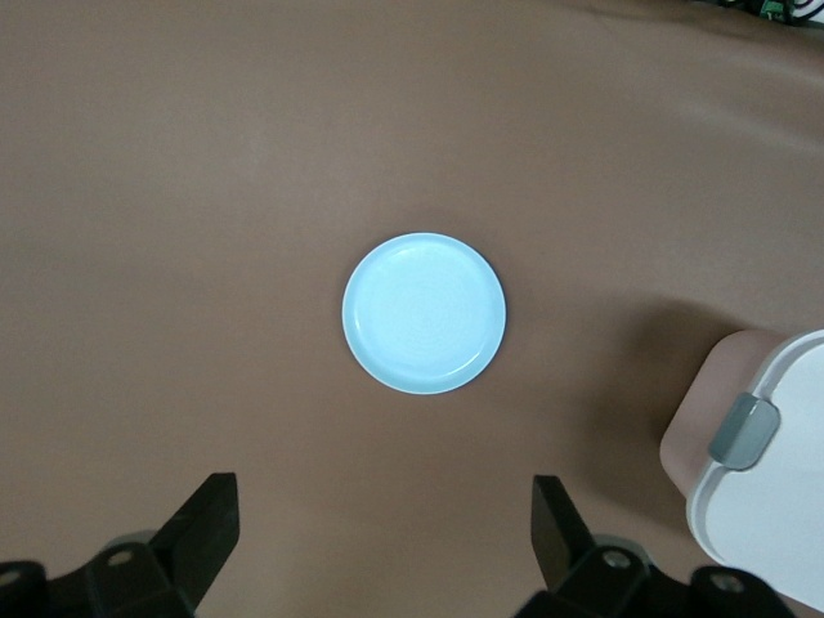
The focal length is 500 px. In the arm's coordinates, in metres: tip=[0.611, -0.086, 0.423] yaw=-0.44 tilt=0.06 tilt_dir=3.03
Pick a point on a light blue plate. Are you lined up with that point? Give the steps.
Light blue plate: at (425, 308)
Going straight down, the gripper lands at: (429, 328)
Offset right in the image: about -0.004 m
Offset up in the image: about 0.023 m
Image right, in the arm's axes = (cos(yaw), sin(yaw)) = (cos(-0.44), sin(-0.44)) = (0.905, -0.426)
Image up, in the arm's axes = (-sin(yaw), cos(yaw)) = (0.426, 0.905)
Move = offset right * image right + offset up * image up = -0.004 * (0.905, -0.426) + 0.023 * (0.426, 0.905) = (0.006, 0.023) m
Target = tip + move = (0.611, -0.086) + (0.006, 0.023) = (0.617, -0.063) m
Distance to move = sqrt(0.006^2 + 0.023^2) = 0.024 m
Lined up (within 0.02 m)? 0.024 >= 0.02, so no
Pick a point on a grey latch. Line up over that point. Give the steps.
Grey latch: at (751, 424)
Going straight down, the gripper lands at: (429, 328)
Offset right in the image: about 0.279 m
Offset up in the image: about -0.067 m
Image right, in the arm's axes = (cos(yaw), sin(yaw)) = (cos(-0.44), sin(-0.44)) = (0.905, -0.426)
Image up, in the arm's axes = (-sin(yaw), cos(yaw)) = (0.426, 0.905)
Move = offset right * image right + offset up * image up = 0.279 * (0.905, -0.426) + (-0.067) * (0.426, 0.905) = (0.224, -0.179) m
Target = tip + move = (0.611, -0.086) + (0.224, -0.179) = (0.835, -0.265) m
Distance to move = sqrt(0.224^2 + (-0.179)^2) = 0.287 m
Lined up before moving (within 0.02 m)? 0.287 >= 0.02, so no
